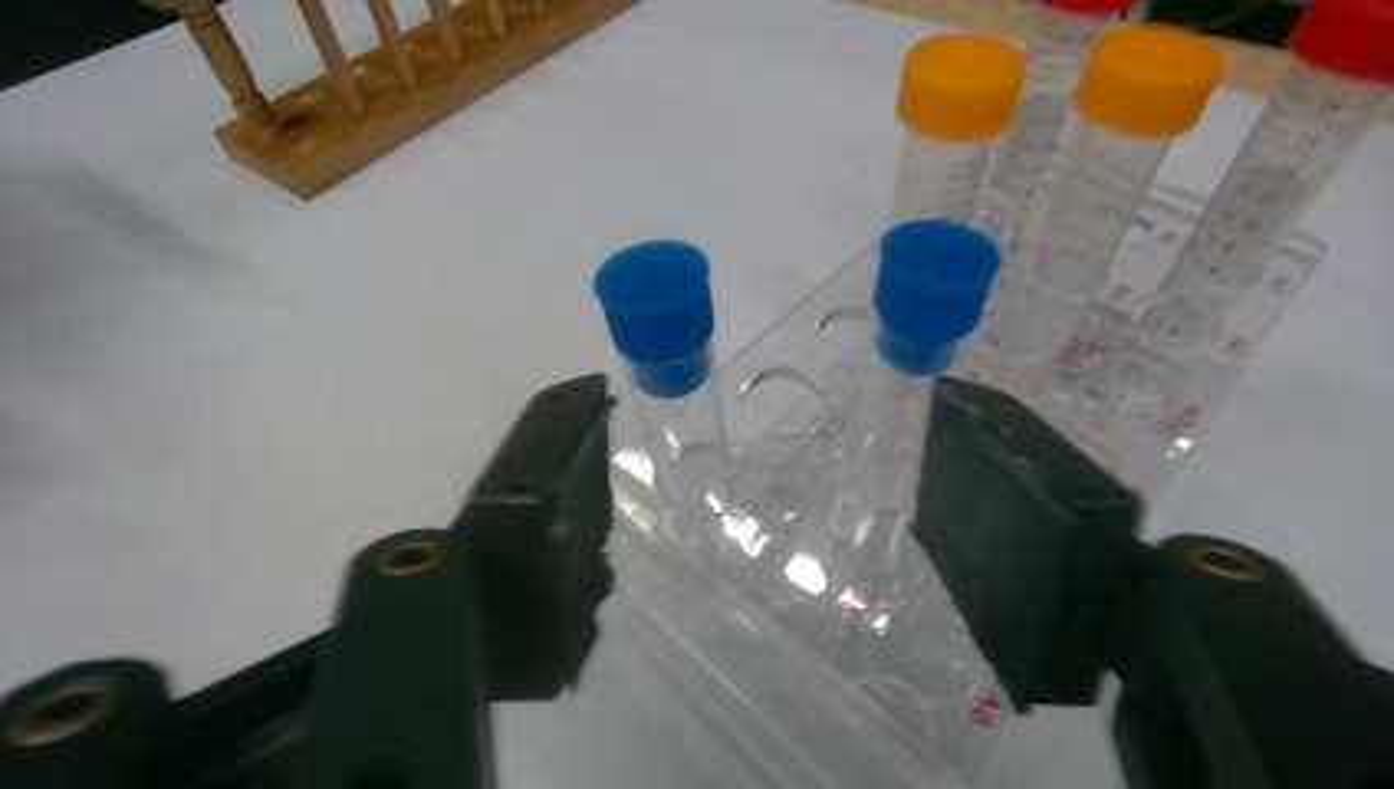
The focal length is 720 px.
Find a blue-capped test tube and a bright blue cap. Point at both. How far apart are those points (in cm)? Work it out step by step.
Blue-capped test tube: pixel (652, 281), depth ≈ 9.7 cm
Bright blue cap: pixel (935, 271), depth ≈ 9.6 cm
Difference across the image ≈ 3.8 cm
Depth difference = 9.7 - 9.6 = 0.1 cm
Straight-line distance = sqrt(difference across the image^2 + depth difference^2) = sqrt(3.8^2 + 0.1^2) = 3.8 cm
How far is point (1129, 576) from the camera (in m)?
0.069
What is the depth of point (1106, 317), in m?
0.163
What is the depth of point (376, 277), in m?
0.285
